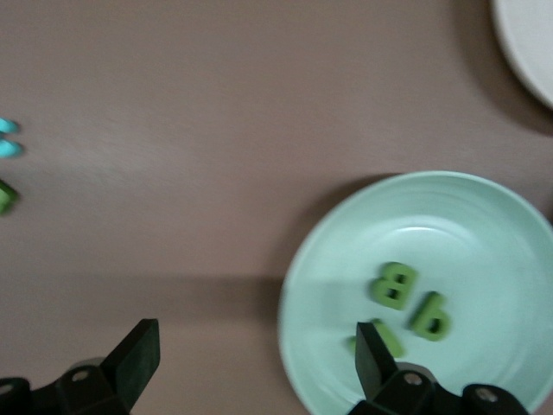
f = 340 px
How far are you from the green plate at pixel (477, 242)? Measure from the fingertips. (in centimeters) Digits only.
17.2

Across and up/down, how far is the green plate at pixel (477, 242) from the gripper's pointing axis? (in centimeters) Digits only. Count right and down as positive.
(15.1, -3.4)

